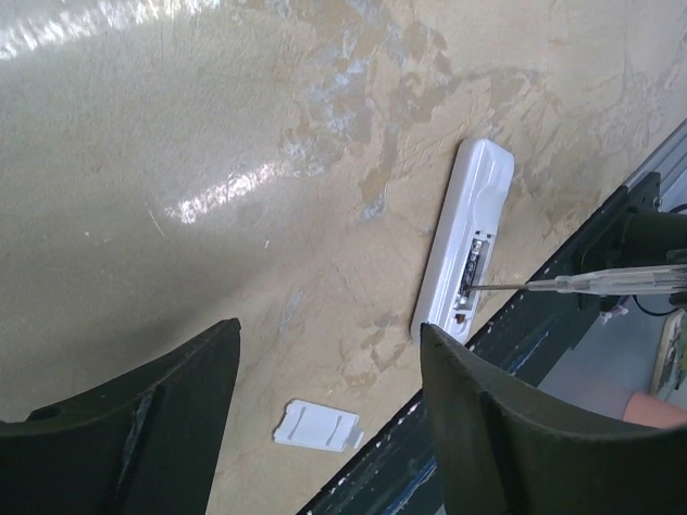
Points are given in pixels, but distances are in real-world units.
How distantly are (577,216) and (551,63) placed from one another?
152 mm

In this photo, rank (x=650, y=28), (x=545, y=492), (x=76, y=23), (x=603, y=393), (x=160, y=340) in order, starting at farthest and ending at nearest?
(x=603, y=393), (x=650, y=28), (x=160, y=340), (x=76, y=23), (x=545, y=492)

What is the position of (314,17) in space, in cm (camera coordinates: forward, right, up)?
(18.0, -1.2, 10.2)

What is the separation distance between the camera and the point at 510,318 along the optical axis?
13.58 inches

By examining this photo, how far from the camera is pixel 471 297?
0.275m

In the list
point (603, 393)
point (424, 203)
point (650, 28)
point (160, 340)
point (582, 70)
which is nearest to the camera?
point (160, 340)

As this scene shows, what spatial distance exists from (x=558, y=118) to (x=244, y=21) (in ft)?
0.878

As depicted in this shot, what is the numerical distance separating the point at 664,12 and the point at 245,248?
0.498 m

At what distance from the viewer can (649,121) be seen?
46.1cm

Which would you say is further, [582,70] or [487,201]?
[582,70]

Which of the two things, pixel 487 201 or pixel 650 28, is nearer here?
pixel 487 201

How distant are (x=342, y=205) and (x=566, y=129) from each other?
0.239 m

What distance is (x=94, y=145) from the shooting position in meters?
0.140

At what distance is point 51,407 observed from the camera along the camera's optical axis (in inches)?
2.93

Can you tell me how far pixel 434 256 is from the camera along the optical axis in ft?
0.845

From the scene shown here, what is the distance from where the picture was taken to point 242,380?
19.8 centimetres

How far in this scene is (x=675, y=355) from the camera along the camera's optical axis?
28.91 inches

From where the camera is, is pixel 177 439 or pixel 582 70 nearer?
pixel 177 439

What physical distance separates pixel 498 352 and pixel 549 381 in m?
0.118

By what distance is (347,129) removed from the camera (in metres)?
0.204

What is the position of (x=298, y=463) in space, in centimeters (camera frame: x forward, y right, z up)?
(23.3, -2.5, -11.4)

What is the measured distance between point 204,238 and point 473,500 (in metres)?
0.133

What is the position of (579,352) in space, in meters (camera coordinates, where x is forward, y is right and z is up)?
(0.453, 0.258, -0.104)
